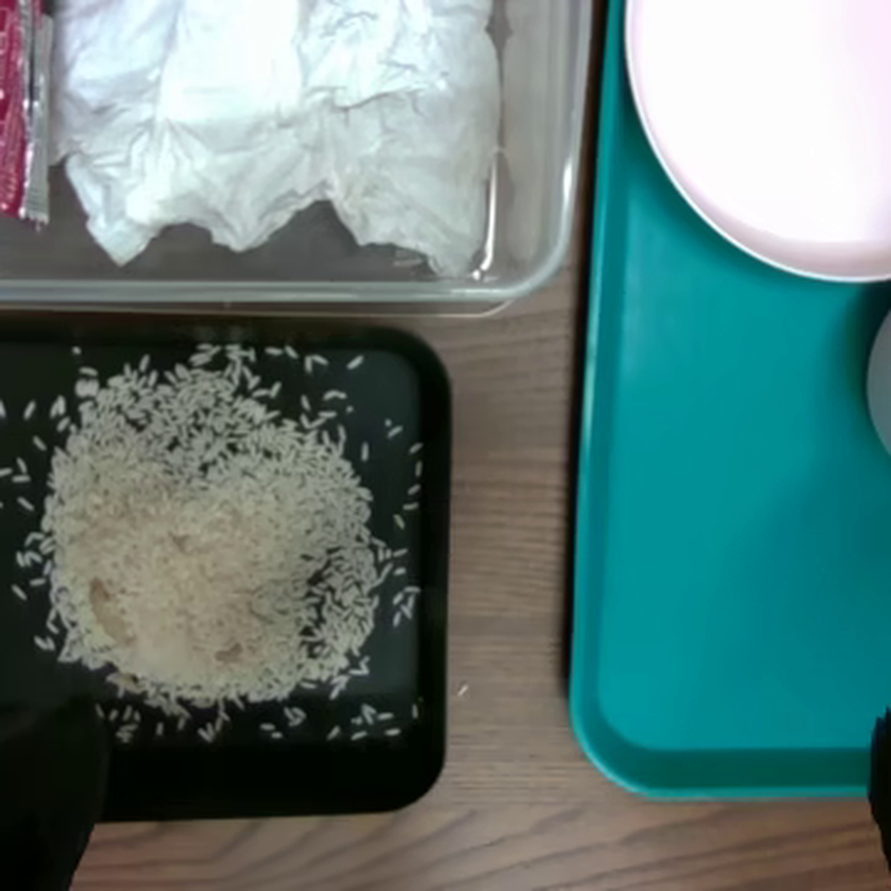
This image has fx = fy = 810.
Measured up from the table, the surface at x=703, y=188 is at 0.0 inches.
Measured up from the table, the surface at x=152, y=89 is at 1.3 inches.
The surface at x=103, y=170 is 1.0 inches above the table.
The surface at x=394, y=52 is 1.1 inches above the table.
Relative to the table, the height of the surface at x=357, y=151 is 0.8 inches.
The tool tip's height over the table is 9.4 inches.
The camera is 12.9 inches above the table.
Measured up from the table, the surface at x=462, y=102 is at 0.7 inches.
